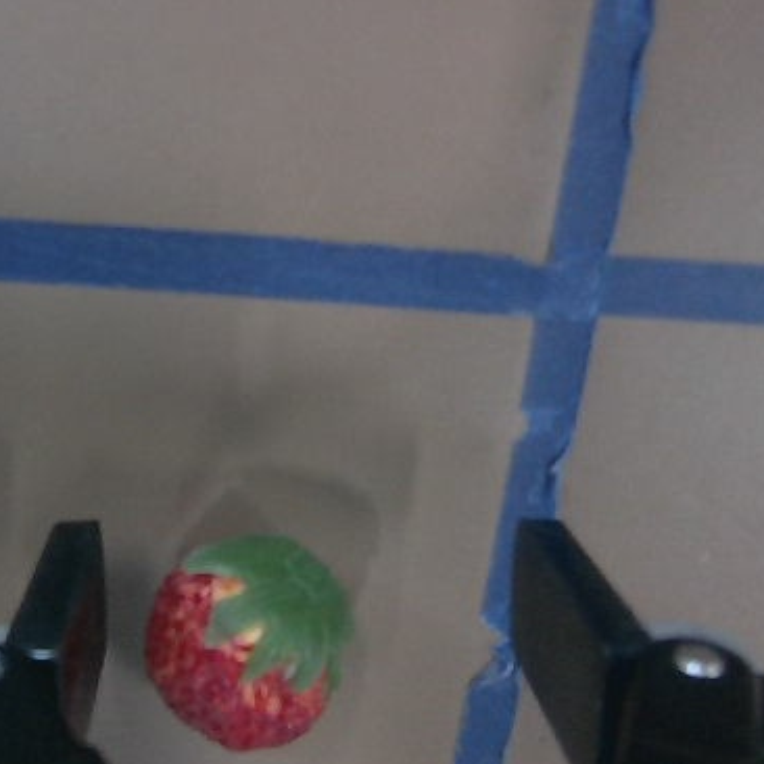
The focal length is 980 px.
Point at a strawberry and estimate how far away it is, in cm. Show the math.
Location: (251, 616)
Endpoints: (177, 713), (325, 566)
Apparent size = sqrt((325 - 177)^2 + (713 - 566)^2) = 209 px
Actual size ≈ 3.1 cm
Distance from the camera = focal length * actual size / apparent size = 980 * 3.1 / 209 = 14.5 cm
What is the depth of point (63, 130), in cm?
14.2
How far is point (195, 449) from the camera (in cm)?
15.9
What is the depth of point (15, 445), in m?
0.157
